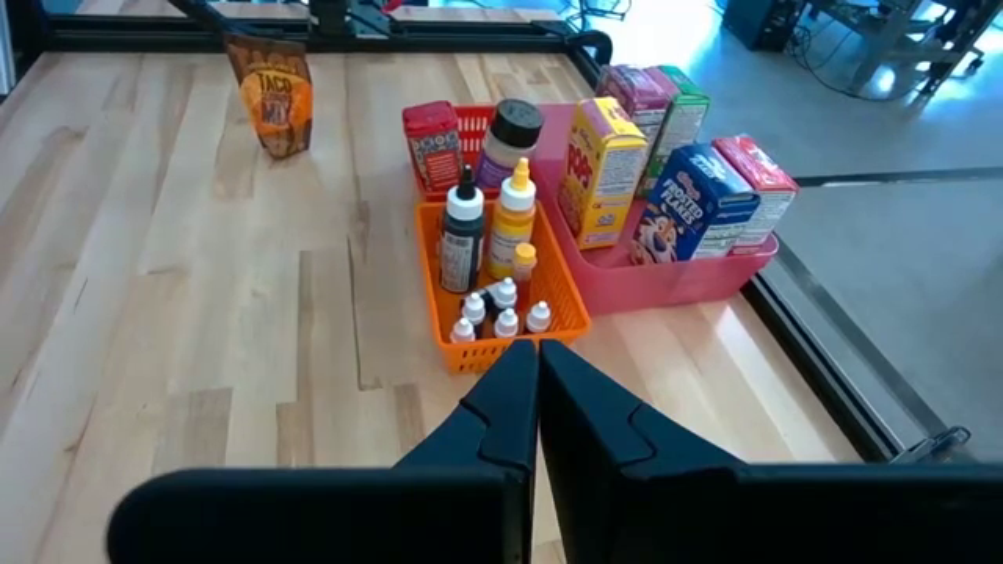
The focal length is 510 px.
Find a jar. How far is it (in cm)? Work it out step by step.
Pixel: (517, 124)
Edges: (495, 186), (523, 101)
Apparent size = sqrt((523 - 495)**2 + (186 - 101)**2) = 89 px
Real size ~ 7.8 cm
Distance from the camera = focal length * real size / apparent size = 510 * 7.8 / 89 = 44.7 cm
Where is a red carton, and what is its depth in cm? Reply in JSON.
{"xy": [764, 174], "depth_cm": 40.2}
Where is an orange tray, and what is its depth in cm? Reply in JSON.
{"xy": [472, 357], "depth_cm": 37.2}
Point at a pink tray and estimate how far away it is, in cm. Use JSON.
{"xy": [621, 287], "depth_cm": 42.2}
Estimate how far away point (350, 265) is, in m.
0.46
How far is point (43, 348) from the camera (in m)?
0.37
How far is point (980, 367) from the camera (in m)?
1.60
